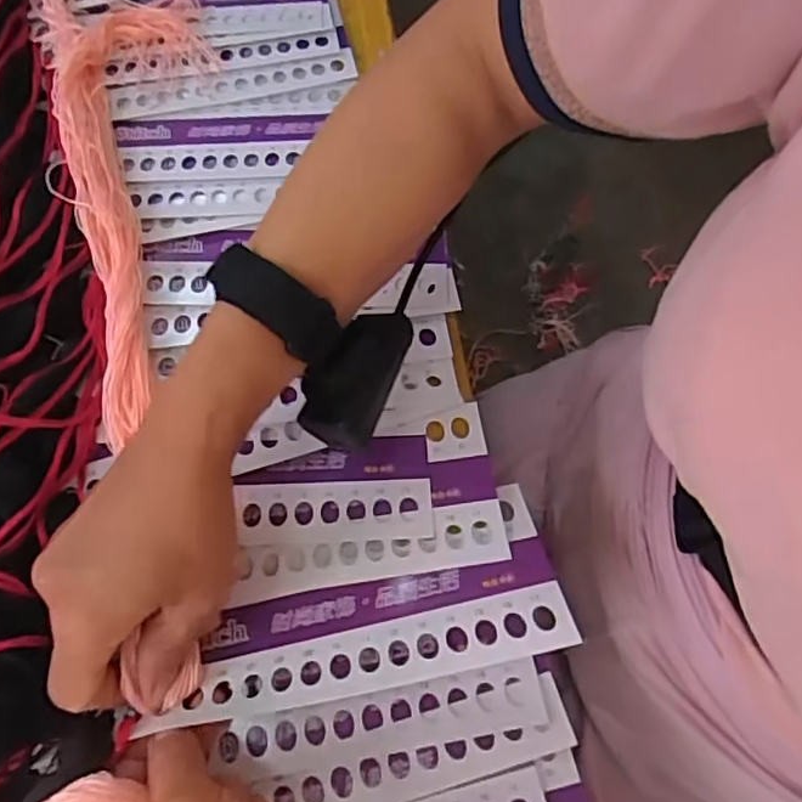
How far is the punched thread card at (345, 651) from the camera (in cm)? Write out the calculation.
Opposite edges: (141, 727), (572, 625)
Actual span: about 20.4 cm
Span in pixels = sqrt((572 - 141)^2 + (727 - 625)^2) = 443 px
Focal length: about 700 px
Depth = focal length * actual span / span in pixels = 700 * 20.4 / 443 = 32.2 cm
